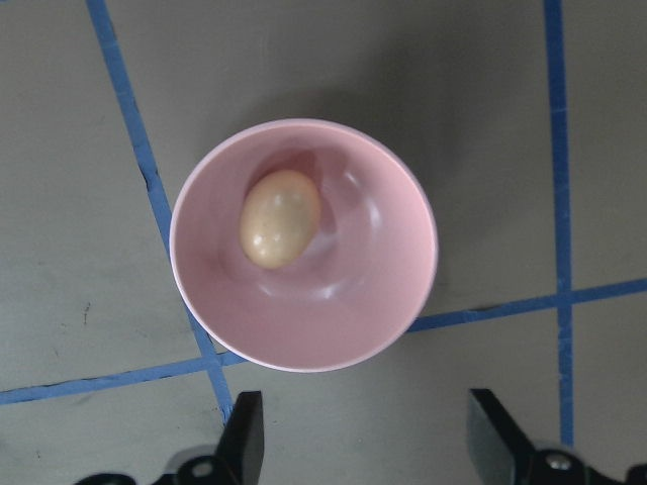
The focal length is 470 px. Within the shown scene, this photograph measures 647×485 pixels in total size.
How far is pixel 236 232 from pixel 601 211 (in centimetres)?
22.2

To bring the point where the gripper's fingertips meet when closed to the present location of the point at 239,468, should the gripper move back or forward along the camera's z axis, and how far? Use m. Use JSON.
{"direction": "back", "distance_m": 0.045}

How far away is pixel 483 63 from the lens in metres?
0.257

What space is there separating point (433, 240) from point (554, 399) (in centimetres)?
18.3

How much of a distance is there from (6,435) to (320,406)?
0.226 metres

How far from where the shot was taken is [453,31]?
0.251 meters

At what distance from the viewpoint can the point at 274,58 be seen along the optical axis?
0.254m

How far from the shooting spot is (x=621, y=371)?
325 millimetres

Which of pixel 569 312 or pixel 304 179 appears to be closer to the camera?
pixel 304 179

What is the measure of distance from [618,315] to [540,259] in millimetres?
72

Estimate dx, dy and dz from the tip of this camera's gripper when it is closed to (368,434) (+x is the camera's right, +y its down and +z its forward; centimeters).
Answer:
(1.7, 8.2, 17.8)

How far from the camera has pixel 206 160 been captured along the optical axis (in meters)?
0.215

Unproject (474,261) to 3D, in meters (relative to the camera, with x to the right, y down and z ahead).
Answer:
(0.093, 0.012, 0.295)

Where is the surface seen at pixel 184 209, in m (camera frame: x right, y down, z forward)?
(-0.069, -0.015, 0.226)

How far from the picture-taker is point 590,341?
31.6 cm

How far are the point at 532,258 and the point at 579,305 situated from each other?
50mm

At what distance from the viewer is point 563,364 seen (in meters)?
0.322

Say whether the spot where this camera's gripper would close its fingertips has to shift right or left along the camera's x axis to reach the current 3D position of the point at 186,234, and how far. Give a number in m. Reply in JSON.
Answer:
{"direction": "left", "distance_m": 0.083}

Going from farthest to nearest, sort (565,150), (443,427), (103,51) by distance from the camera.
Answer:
(443,427) > (565,150) > (103,51)

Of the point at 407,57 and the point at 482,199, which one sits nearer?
the point at 407,57

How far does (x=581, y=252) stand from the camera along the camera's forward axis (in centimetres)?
29.5

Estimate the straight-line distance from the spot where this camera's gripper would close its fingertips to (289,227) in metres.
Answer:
0.117

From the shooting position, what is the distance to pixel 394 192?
0.804ft

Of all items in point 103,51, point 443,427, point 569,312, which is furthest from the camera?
point 443,427

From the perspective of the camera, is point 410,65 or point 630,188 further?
point 630,188

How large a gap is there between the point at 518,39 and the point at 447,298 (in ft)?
0.515

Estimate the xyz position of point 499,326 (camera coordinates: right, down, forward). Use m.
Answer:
(0.114, 0.057, 0.311)
